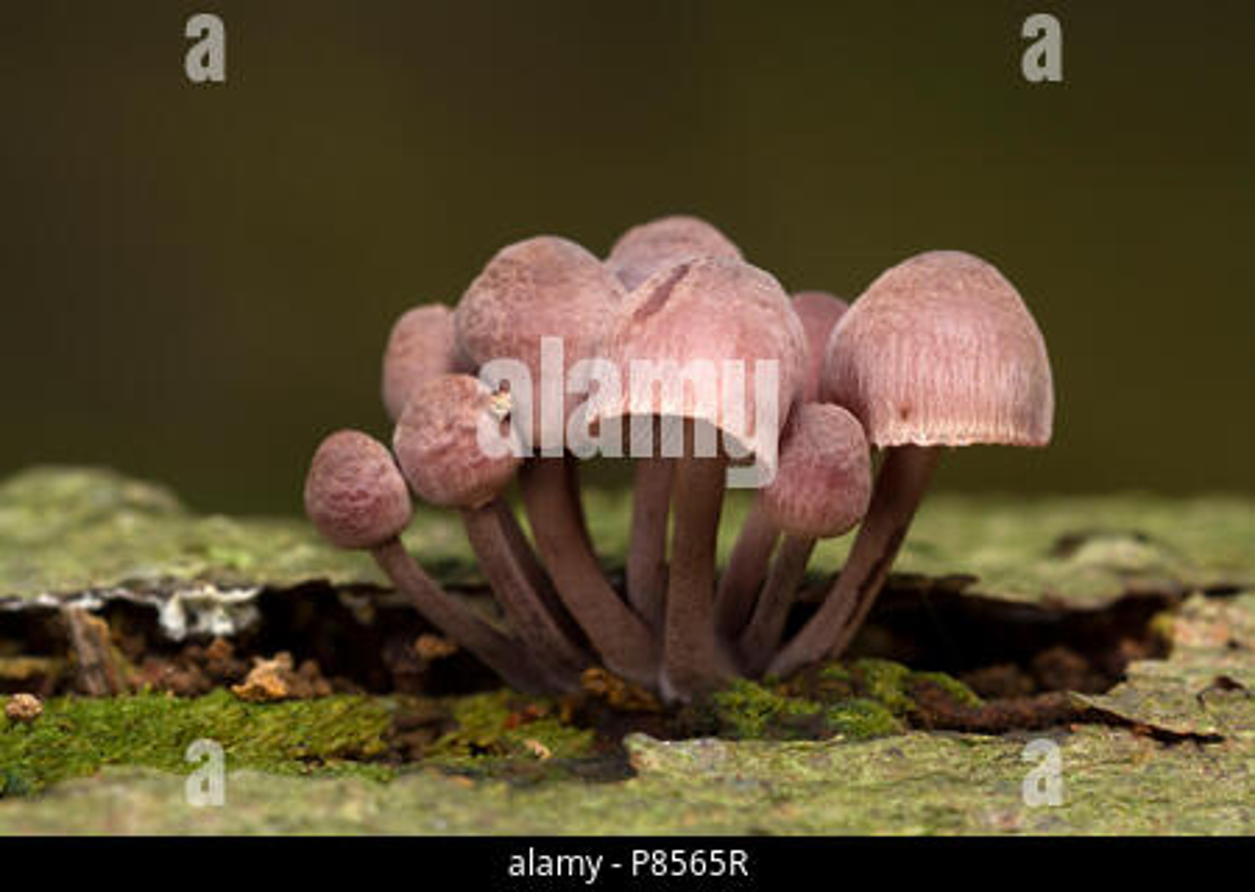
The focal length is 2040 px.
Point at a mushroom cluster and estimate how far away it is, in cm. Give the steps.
Position in the image: (684, 441)
Edge pixels: (310, 514), (1047, 369)
Size in pixels = √((1047 − 310)² + (514 − 369)²) = 751 px
Actual size ≈ 6.8 cm
Distance = focal length × actual size ÷ size in pixels = 2040 × 6.8 ÷ 751 = 18.5 cm
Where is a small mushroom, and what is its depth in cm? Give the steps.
Position in the image: (548, 483)
Edge pixels: (520, 243), (609, 667)
Size in pixels = √((609 − 520)² + (667 − 243)²) = 433 px
Actual size ≈ 4.0 cm
Distance = focal length × actual size ÷ size in pixels = 2040 × 4.0 ÷ 433 = 18.8 cm
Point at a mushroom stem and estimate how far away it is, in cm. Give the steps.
Position in the image: (695, 581)
Edge pixels: (690, 698), (698, 458)
Size in pixels = √((698 − 690)² + (698 − 458)²) = 240 px
Actual size ≈ 2.3 cm
Distance = focal length × actual size ÷ size in pixels = 2040 × 2.3 ÷ 240 = 19.6 cm
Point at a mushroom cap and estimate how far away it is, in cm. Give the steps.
Position in the image: (941, 358)
Edge pixels: (835, 330), (1052, 388)
Size in pixels = √((1052 − 835)² + (388 − 330)²) = 225 px
Actual size ≈ 2.0 cm
Distance = focal length × actual size ÷ size in pixels = 2040 × 2.0 ÷ 225 = 18.1 cm
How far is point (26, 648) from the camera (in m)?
0.212
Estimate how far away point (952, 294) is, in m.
0.181
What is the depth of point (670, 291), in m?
0.175
